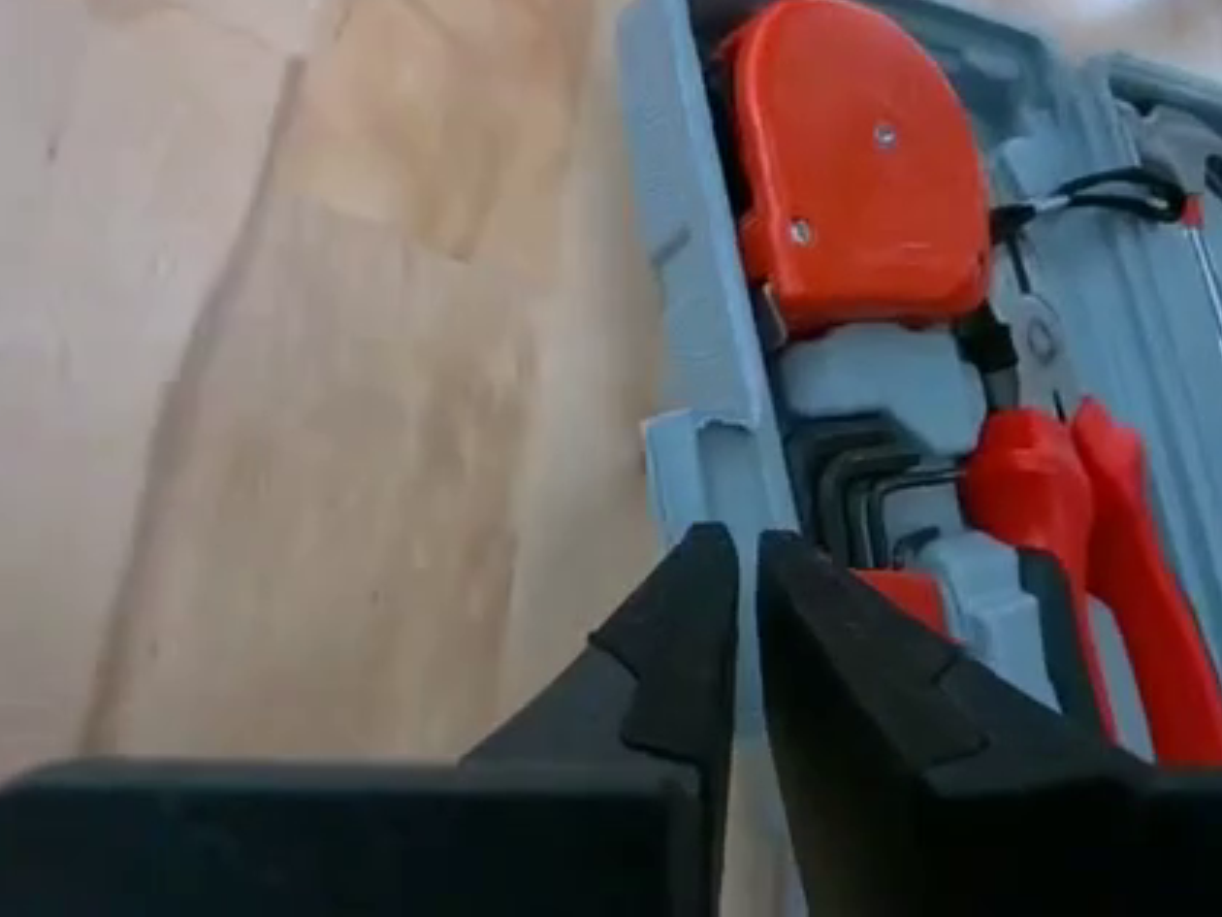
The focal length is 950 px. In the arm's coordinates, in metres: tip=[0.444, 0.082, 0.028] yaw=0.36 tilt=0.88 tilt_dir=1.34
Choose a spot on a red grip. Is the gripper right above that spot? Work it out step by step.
Red grip: pixel (1133, 583)
Going straight down, the gripper lands at: (591, 600)
Error right in the image ≈ 0.091 m
Error up in the image ≈ 0.006 m
Image right, in the arm's axes = (cos(yaw), sin(yaw)) = (cos(0.36), sin(0.36)) = (0.936, 0.352)
Image up, in the arm's axes = (-sin(yaw), cos(yaw)) = (-0.352, 0.936)
Move = error right × image right + error up × image up = 0.091 × (0.936, 0.352) + 0.006 × (-0.352, 0.936) = (0.083, 0.038) m
New position = tip + move = (0.444, 0.082) + (0.083, 0.038) = (0.527, 0.120) m
Distance to move = √(0.083² + 0.038²) = 0.091 m
Lined up (within 0.02 m)? 0.091 ≥ 0.02, so no
